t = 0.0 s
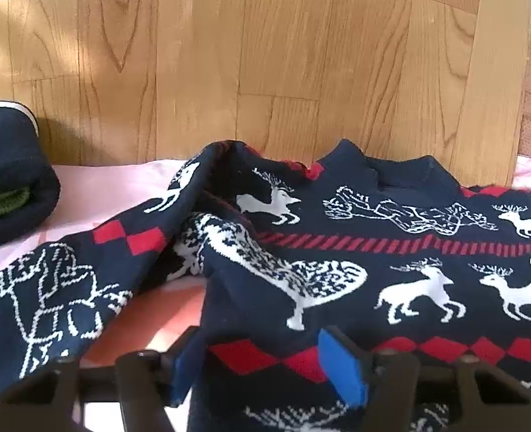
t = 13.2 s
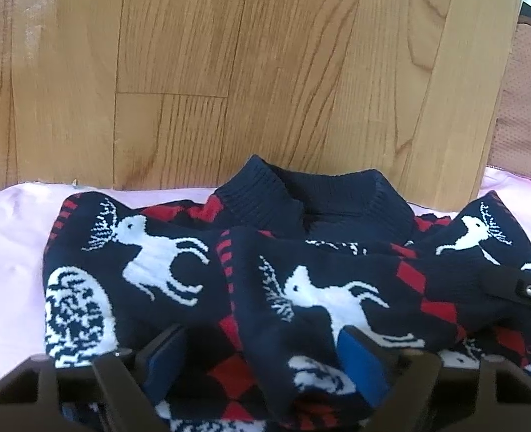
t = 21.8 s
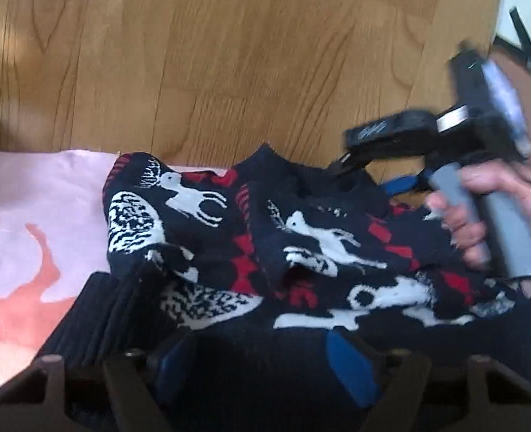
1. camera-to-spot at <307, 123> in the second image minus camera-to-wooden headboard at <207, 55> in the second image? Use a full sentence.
The spot at <307, 123> in the second image is farther by 4.8 cm.
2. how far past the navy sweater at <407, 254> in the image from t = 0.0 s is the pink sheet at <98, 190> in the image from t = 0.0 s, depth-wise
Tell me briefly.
The gap is 6.3 cm.
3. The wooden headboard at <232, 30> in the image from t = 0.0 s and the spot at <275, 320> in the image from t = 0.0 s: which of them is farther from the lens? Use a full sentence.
The wooden headboard at <232, 30> in the image from t = 0.0 s is more distant.
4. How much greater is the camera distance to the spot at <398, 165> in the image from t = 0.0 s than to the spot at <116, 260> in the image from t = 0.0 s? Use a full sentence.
The spot at <398, 165> in the image from t = 0.0 s is farther by 21.4 cm.
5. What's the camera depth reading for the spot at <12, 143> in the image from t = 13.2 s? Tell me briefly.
25.8 cm, roughly.
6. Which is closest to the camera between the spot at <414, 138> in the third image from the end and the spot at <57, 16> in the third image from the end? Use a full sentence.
I'd say the spot at <57, 16> in the third image from the end.
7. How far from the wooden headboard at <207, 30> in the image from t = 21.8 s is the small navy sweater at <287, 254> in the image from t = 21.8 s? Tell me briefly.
Approximately 24.8 cm.
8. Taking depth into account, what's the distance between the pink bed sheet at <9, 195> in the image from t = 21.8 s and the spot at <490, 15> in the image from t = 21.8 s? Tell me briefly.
approx 53.4 cm
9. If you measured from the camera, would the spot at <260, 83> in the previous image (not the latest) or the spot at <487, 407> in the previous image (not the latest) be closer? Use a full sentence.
The spot at <487, 407> in the previous image (not the latest) sits closer.
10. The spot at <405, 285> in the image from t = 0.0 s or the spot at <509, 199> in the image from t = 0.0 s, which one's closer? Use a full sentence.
That's the spot at <405, 285> in the image from t = 0.0 s.
